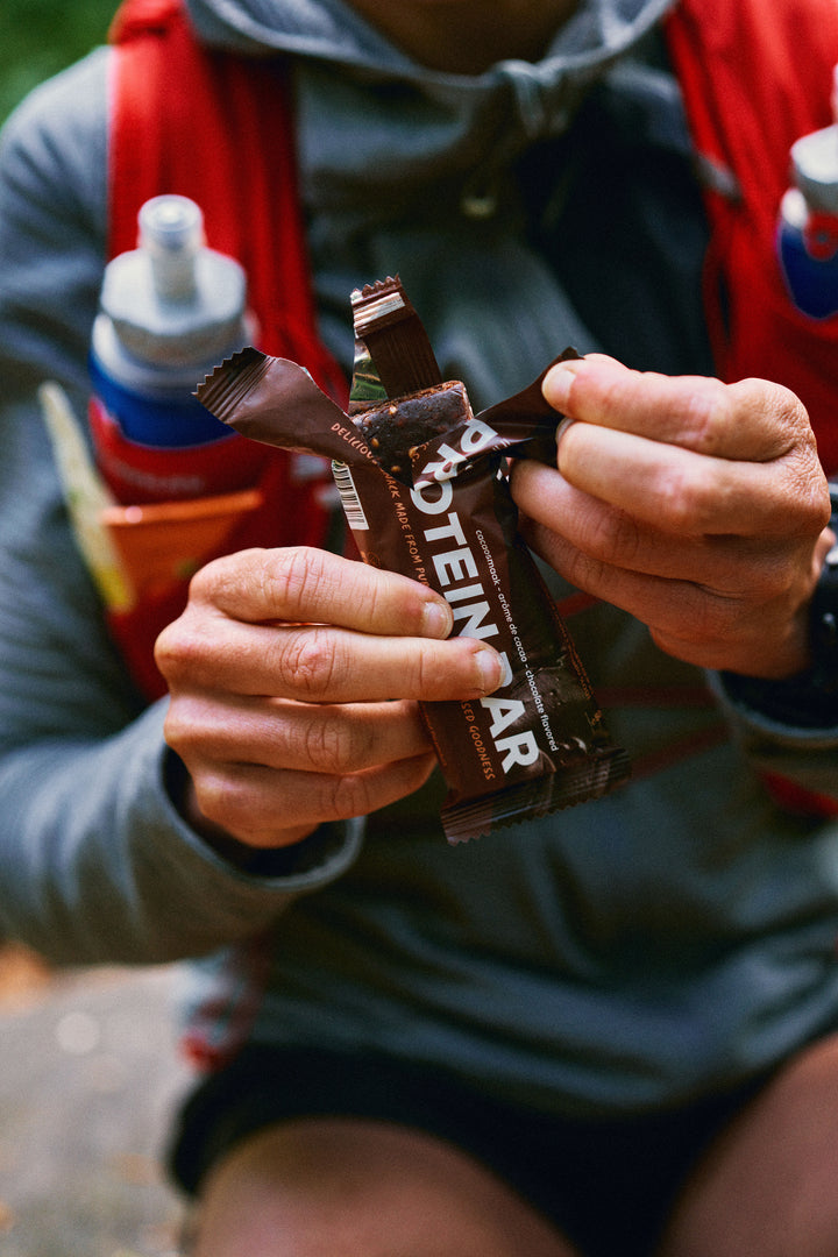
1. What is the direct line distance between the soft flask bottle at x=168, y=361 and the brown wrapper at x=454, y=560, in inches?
5.8 inches
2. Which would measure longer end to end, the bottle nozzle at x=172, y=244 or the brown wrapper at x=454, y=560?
the brown wrapper
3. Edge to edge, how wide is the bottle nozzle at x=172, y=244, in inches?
0.8 inches
